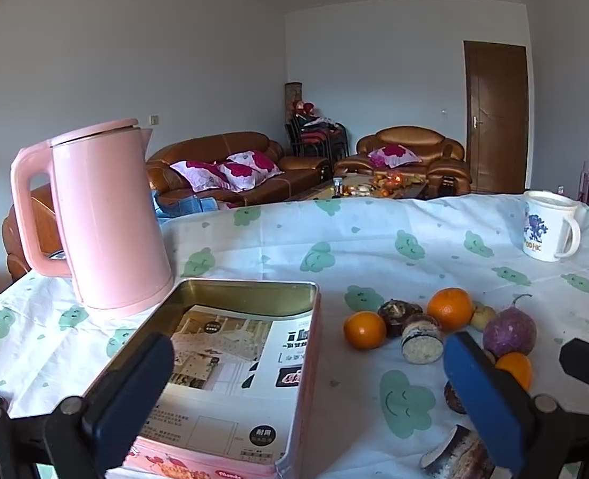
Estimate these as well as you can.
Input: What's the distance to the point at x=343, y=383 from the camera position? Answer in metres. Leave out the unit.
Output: 0.25
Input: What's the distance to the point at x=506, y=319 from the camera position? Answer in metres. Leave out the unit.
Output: 0.23
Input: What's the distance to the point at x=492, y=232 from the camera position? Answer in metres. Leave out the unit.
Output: 0.49
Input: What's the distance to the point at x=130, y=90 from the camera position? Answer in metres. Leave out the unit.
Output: 2.39
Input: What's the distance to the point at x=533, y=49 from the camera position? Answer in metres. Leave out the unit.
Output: 2.80
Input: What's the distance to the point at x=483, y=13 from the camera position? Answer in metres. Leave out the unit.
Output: 2.99
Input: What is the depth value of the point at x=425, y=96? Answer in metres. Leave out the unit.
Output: 3.77
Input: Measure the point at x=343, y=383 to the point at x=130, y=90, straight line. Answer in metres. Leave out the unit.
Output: 2.97
